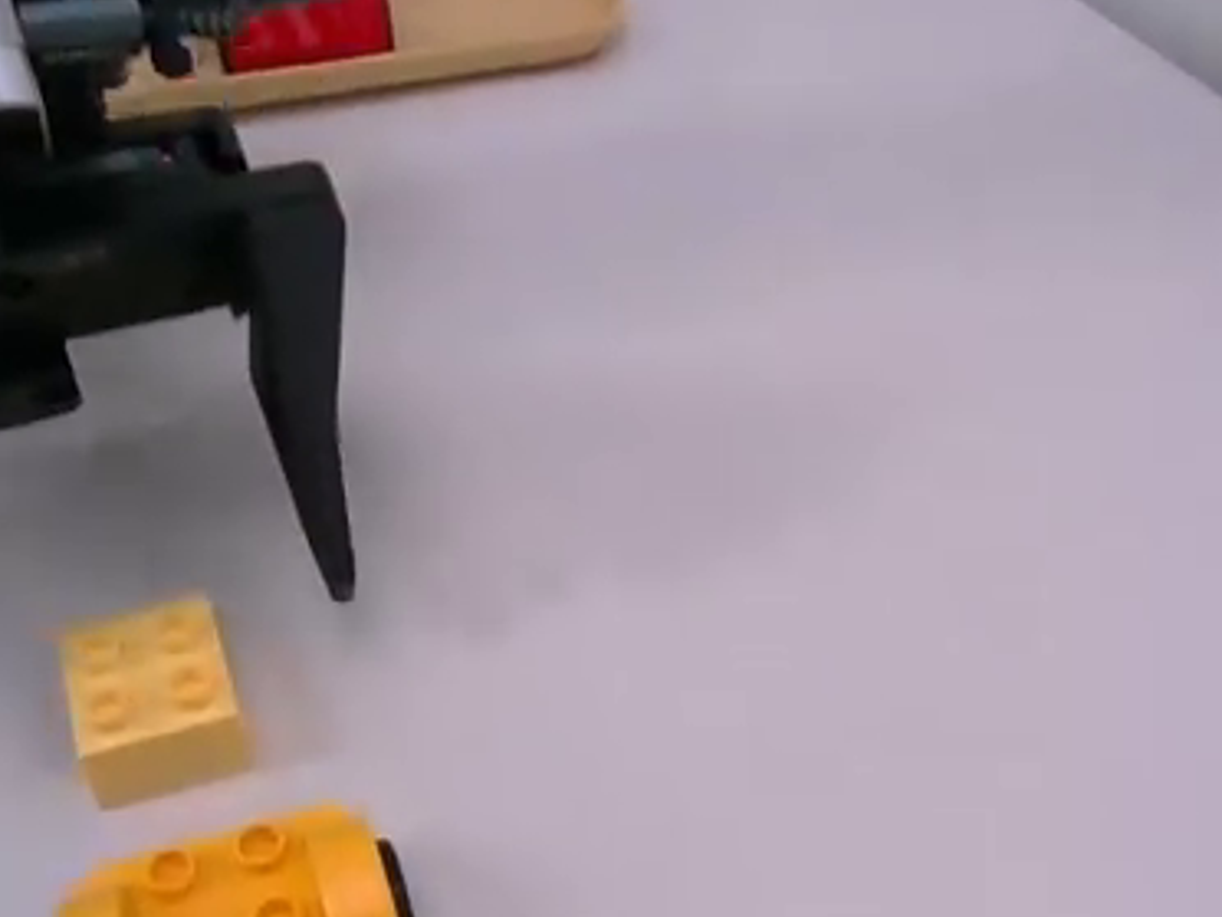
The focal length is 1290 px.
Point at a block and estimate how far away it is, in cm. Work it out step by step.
Location: (146, 675)
Endpoints: (126, 616), (176, 790)
Apparent size = √((176 − 126)² + (790 − 616)²) = 181 px
Real size ≈ 3.9 cm
Depth = focal length × real size / apparent size = 1290 × 3.9 / 181 = 27.8 cm
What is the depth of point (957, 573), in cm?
31.9
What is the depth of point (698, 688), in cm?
29.1
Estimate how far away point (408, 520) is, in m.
0.32
